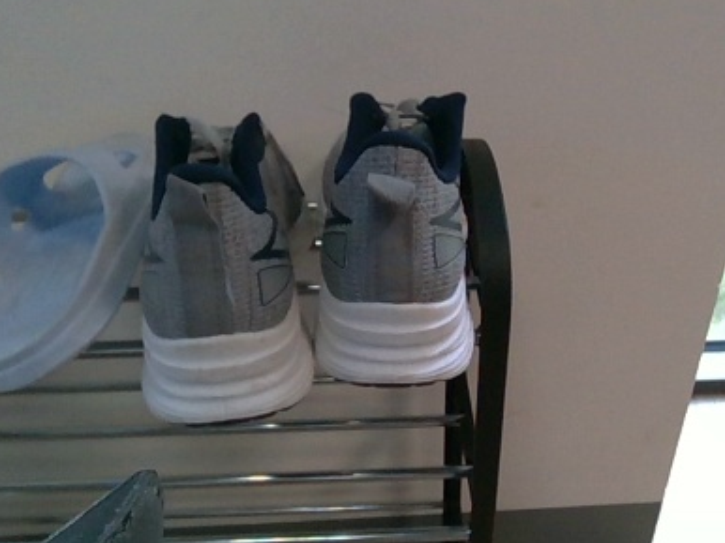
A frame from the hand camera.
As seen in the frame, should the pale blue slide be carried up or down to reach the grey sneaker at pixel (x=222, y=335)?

down

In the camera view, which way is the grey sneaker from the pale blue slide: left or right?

right

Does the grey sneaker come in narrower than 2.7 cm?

no

